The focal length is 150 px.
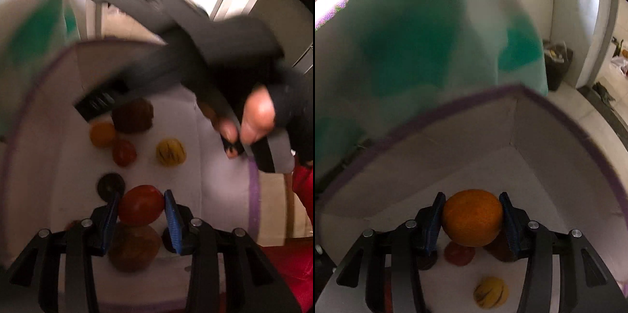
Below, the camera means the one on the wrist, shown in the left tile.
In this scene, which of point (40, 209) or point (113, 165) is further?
point (113, 165)

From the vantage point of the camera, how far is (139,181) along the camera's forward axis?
0.696 ft

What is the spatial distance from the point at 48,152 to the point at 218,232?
201 millimetres

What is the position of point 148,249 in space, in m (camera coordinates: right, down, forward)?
(-0.006, 0.100, 0.138)

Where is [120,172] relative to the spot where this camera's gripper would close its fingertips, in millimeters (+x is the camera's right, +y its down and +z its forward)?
(-40, -12, 80)

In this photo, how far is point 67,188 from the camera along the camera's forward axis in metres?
0.182

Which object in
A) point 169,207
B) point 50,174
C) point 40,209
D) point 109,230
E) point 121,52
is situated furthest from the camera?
point 121,52

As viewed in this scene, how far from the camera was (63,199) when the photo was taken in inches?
6.82

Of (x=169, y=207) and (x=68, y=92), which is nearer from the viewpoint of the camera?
(x=169, y=207)

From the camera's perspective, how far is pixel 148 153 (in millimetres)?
230

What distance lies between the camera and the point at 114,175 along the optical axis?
19.0 centimetres

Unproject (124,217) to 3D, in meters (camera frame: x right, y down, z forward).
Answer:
(-0.024, 0.046, 0.104)

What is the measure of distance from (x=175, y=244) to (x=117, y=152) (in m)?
0.151

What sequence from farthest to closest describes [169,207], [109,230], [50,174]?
[50,174] > [169,207] > [109,230]

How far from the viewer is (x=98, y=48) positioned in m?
0.168

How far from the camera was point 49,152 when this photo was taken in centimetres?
15.7

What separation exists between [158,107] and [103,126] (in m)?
0.114

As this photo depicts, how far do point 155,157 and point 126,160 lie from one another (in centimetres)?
5.1

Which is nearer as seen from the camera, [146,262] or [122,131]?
[146,262]

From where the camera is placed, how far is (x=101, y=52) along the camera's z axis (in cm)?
17.5

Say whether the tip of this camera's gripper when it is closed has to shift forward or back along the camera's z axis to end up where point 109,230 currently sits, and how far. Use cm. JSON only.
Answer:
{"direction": "back", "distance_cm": 5.3}

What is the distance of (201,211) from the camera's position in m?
0.223

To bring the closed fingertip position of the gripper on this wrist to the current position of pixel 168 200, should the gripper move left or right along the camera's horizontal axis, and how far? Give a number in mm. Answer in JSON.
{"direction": "right", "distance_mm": 21}

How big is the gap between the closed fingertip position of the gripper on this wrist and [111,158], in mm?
108

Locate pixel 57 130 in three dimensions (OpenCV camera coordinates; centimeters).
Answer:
(-13.7, -3.7, 17.1)

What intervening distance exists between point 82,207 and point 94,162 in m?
0.069

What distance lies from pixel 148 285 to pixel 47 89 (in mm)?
266
